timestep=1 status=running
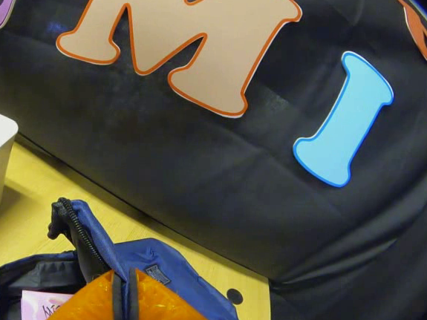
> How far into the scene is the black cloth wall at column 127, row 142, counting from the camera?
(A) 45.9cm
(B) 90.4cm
(A)
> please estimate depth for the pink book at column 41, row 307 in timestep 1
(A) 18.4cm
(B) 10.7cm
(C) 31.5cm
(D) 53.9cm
(A)
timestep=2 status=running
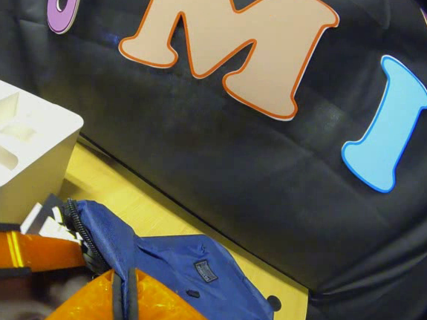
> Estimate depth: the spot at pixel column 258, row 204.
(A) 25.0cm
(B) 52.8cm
(B)
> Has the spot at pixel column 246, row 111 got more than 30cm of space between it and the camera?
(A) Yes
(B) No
(A)
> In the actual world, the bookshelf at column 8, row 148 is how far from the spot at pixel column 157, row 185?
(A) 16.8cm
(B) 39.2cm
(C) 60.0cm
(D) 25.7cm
(B)
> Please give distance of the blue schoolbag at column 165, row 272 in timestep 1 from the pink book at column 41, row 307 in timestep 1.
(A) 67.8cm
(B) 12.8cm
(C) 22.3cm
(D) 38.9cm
(C)
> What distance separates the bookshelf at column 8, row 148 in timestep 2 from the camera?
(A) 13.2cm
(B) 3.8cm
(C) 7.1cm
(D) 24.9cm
(D)
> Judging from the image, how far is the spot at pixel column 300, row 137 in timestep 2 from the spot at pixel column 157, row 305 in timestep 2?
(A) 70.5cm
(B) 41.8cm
(B)
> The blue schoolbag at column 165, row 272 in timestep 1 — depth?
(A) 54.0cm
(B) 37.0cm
(B)
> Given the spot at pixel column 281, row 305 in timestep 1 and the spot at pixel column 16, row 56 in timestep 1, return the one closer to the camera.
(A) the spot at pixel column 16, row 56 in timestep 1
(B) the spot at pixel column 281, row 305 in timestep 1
(A)
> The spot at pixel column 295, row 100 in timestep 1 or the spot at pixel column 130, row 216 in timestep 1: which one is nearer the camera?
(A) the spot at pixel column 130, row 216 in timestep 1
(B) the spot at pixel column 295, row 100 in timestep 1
(B)
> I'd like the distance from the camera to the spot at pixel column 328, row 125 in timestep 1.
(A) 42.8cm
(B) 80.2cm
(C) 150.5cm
(A)
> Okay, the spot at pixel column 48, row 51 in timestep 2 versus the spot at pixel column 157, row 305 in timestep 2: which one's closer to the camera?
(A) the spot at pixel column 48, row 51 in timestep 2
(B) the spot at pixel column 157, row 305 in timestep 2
(B)
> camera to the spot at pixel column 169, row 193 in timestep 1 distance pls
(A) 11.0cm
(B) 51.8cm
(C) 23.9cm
(B)
